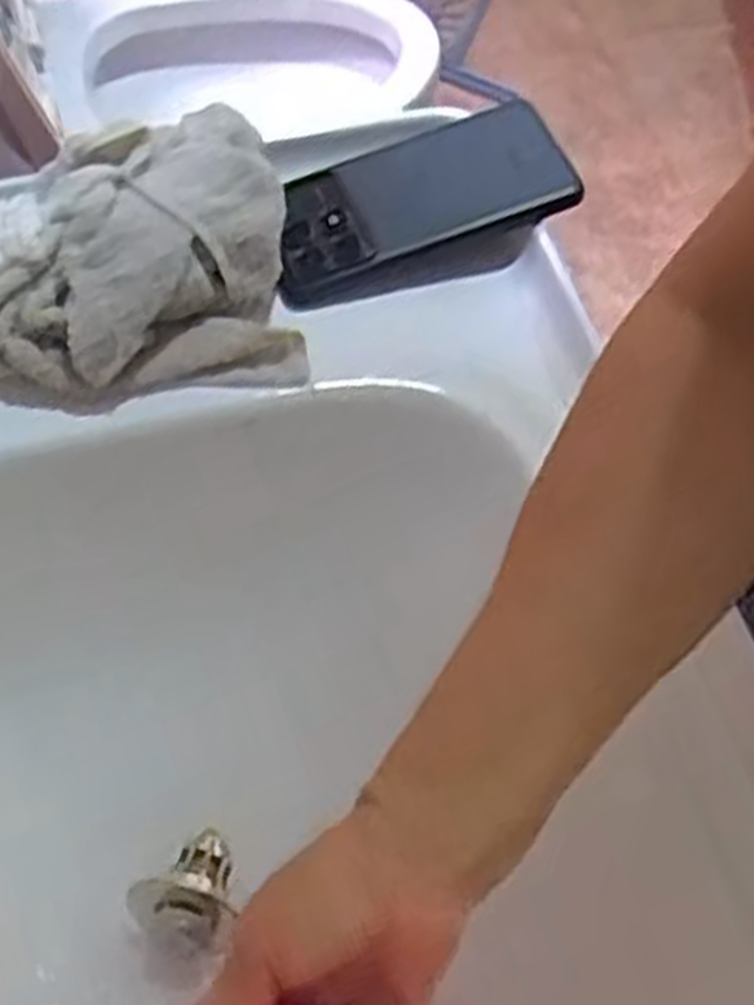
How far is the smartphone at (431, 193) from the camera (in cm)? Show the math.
Edge pixels: (278, 284), (579, 175)
Physical span across the view: about 16.9 cm
Span in the image = sqrt((579 - 278)^2 + (284 - 175)^2) = 320 px
Focal length: about 1160 px
Distance from the camera = focal length * physical span / span in the image = 1160 * 16.9 / 320 = 61.3 cm
